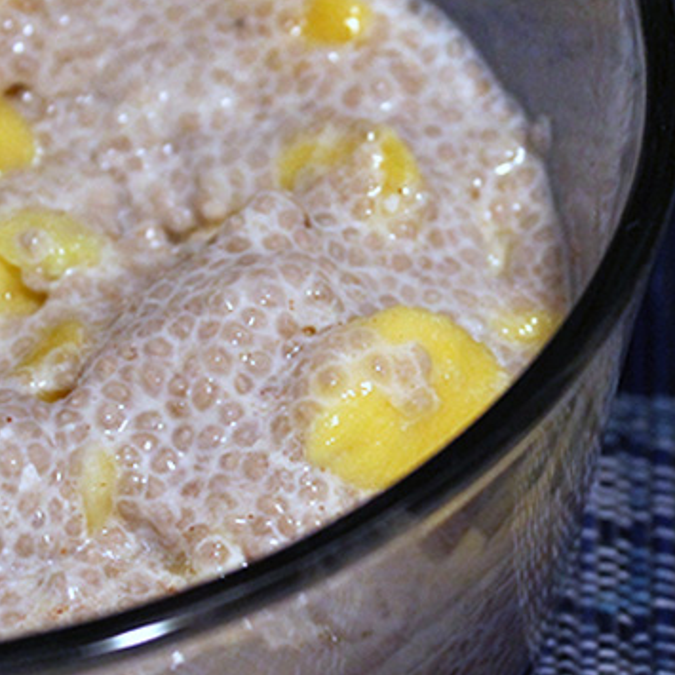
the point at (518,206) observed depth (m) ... 0.377
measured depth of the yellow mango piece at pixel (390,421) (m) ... 0.327
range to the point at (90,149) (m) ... 0.389
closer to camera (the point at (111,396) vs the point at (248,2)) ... point at (111,396)
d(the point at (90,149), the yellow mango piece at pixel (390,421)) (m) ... 0.081
